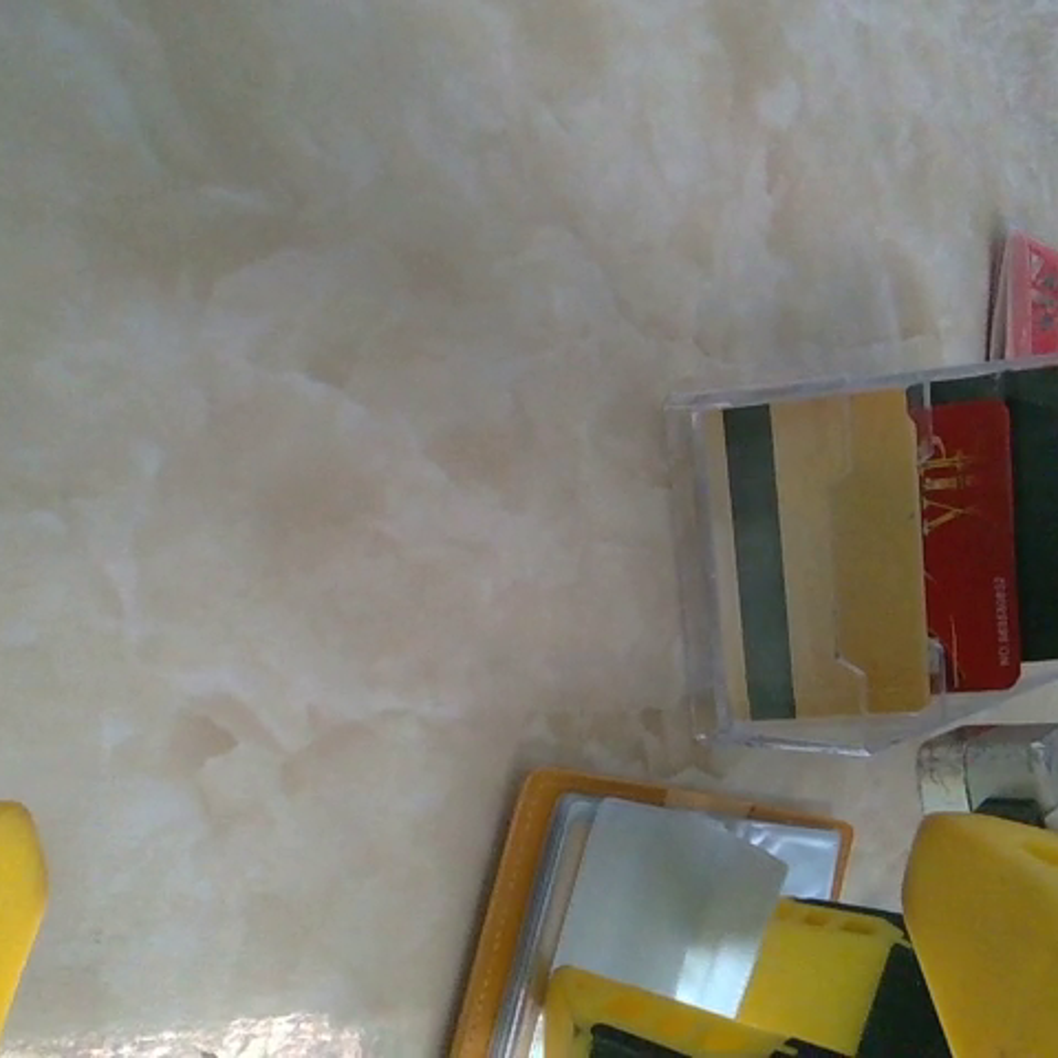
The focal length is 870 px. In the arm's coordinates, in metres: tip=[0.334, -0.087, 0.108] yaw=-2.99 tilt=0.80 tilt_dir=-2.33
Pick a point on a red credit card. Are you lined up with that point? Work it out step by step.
Red credit card: at (968, 483)
Spot straight below the gripper: (166, 713)
Error right in the picture ~ 0.213 m
Error up in the picture ~ 0.051 m
Picture right, in the arm's axes = (cos(yaw), sin(yaw)) = (cos(-2.99), sin(-2.99)) = (-0.989, -0.151)
Picture up, in the arm's axes = (-sin(yaw), cos(yaw)) = (0.151, -0.989)
Move = error right * picture right + error up * picture up = 0.213 * (-0.989, -0.151) + 0.051 * (0.151, -0.989) = (-0.203, -0.083) m
New position = tip + move = (0.334, -0.087) + (-0.203, -0.083) = (0.131, -0.170) m
Distance to move = sqrt((-0.203)**2 + (-0.083)**2) = 0.219 m
Lined up (within 0.02 m)? 0.219 >= 0.02, so no
